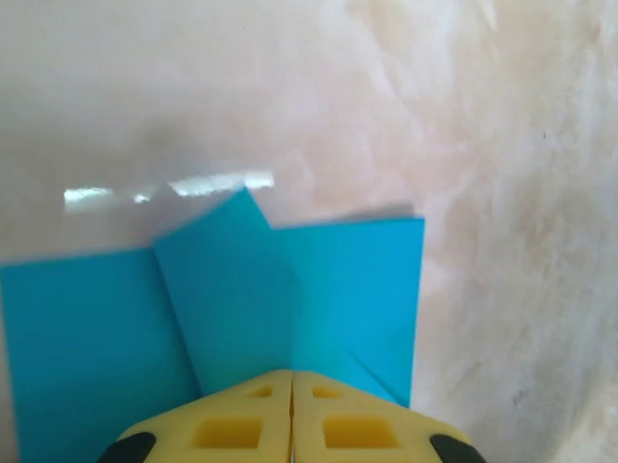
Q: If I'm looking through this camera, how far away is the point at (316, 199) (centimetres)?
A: ~9.5 cm.
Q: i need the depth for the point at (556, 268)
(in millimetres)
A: ~186 mm.
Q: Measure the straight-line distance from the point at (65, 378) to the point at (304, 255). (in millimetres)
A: ~51 mm.
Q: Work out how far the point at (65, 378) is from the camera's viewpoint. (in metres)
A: ~0.066 m.
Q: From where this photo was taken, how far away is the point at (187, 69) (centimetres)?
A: ~7.2 cm.
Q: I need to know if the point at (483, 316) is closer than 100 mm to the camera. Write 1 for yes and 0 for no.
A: 0
